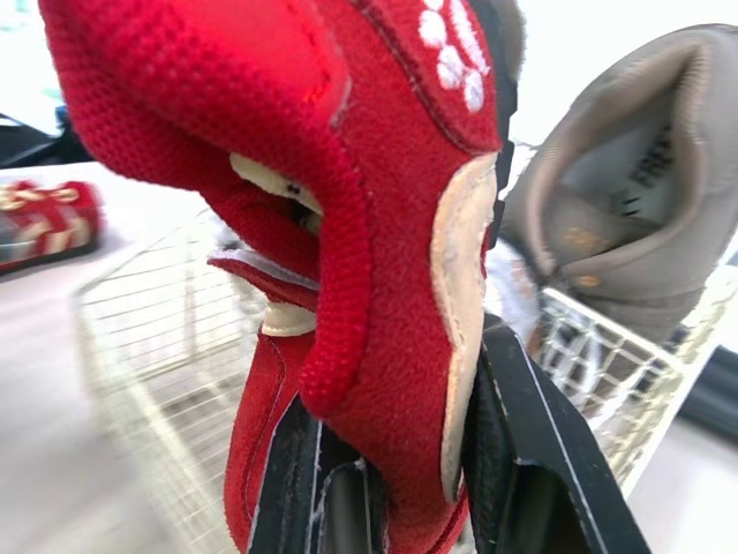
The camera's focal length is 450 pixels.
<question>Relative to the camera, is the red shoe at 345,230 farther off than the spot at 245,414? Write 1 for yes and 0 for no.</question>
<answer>0</answer>
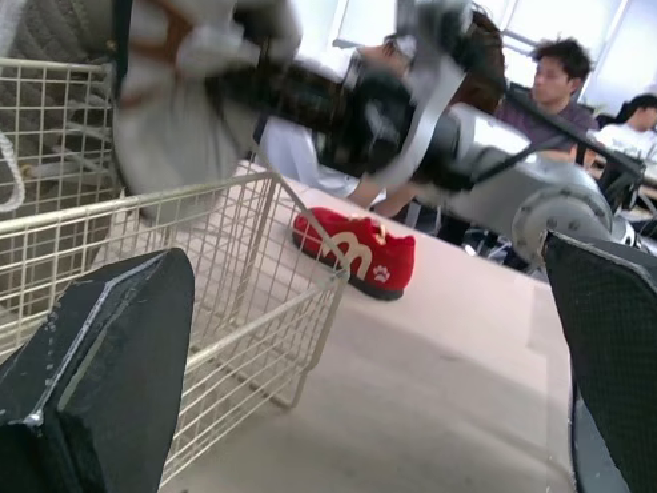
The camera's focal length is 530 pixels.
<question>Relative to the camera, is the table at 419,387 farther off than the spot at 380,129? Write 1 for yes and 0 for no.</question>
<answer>1</answer>
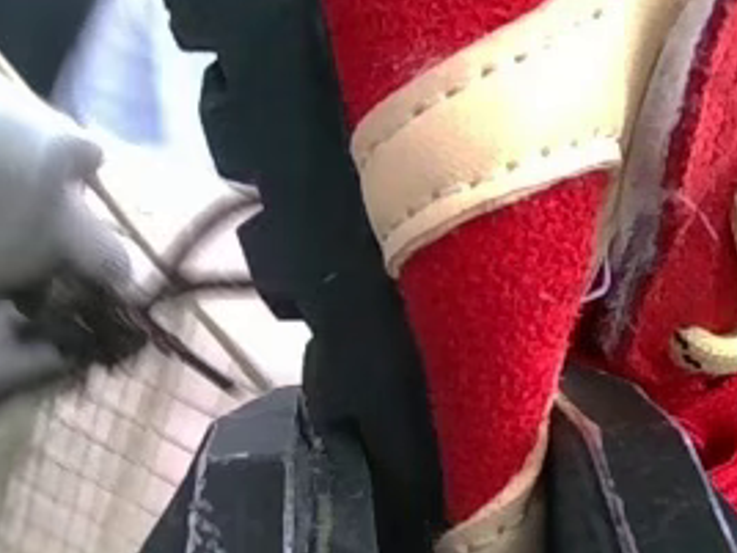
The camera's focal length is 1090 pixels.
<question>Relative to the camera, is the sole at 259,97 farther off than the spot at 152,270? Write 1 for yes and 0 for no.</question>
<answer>0</answer>
